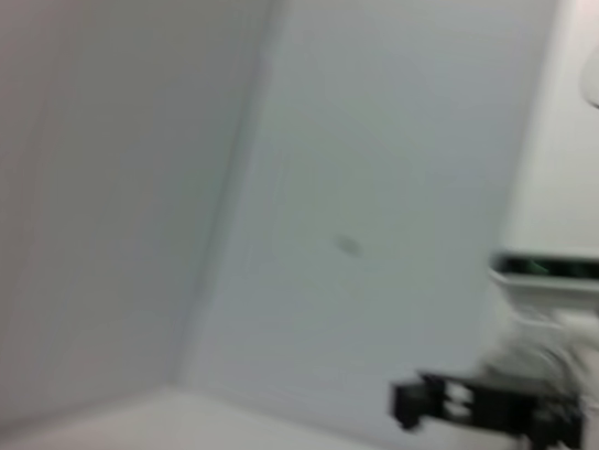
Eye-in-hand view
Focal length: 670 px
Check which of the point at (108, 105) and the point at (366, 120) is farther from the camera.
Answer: point at (366, 120)
